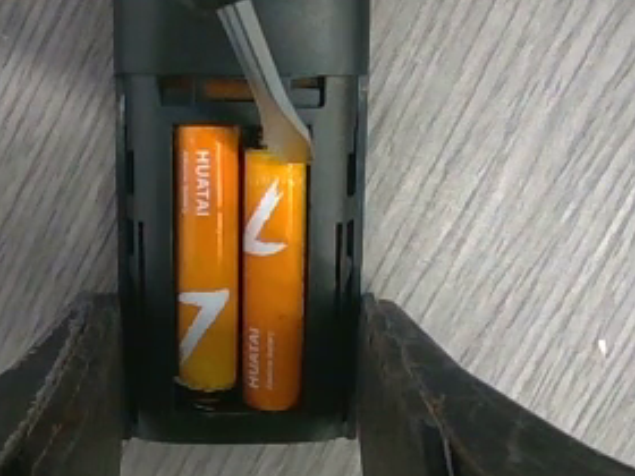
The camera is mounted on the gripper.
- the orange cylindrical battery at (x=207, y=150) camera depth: 5.4 in
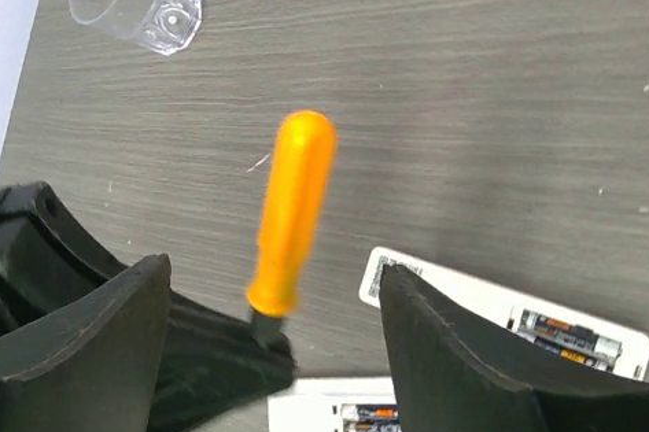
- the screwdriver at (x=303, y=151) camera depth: 6.5 in
